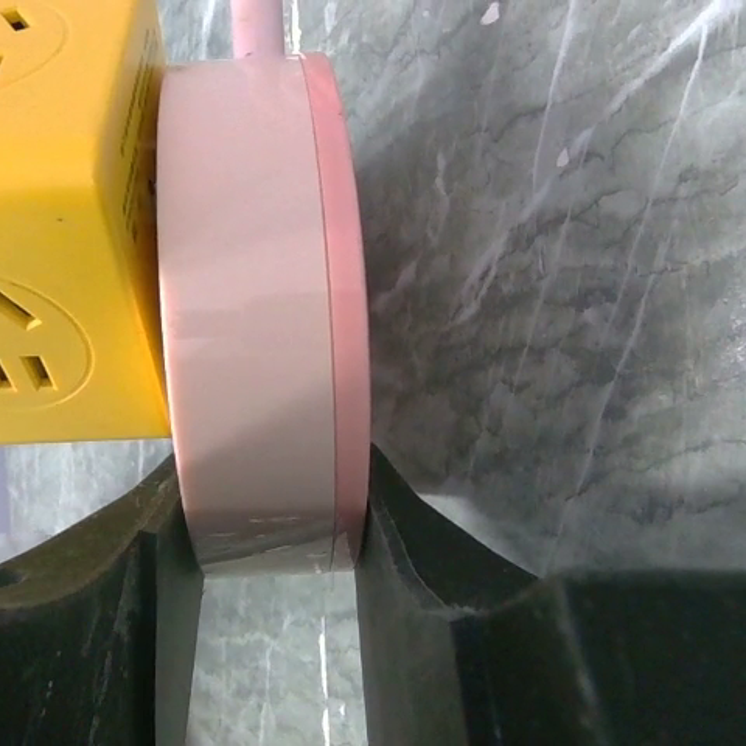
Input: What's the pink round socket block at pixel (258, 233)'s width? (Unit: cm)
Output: 2.9 centimetres
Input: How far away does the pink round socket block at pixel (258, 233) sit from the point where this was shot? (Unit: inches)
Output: 3.8 inches
